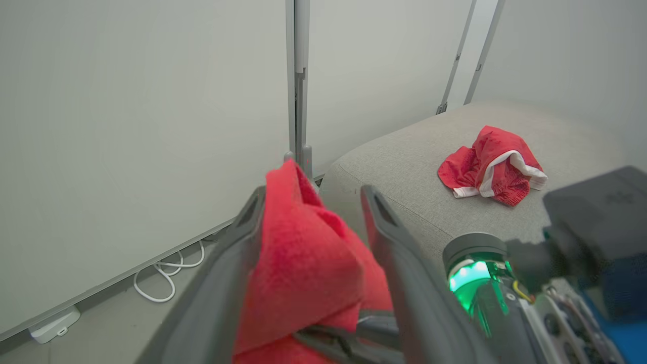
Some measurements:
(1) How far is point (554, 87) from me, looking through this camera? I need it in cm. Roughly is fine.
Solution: Around 108 cm.
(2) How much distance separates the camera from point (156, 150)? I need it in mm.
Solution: Around 551 mm.
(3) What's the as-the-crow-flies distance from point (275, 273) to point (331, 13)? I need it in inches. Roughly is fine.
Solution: Around 31 in.
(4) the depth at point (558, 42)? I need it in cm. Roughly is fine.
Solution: Around 102 cm.
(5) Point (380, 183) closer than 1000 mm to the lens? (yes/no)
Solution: Yes.
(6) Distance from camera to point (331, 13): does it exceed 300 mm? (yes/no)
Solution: Yes.
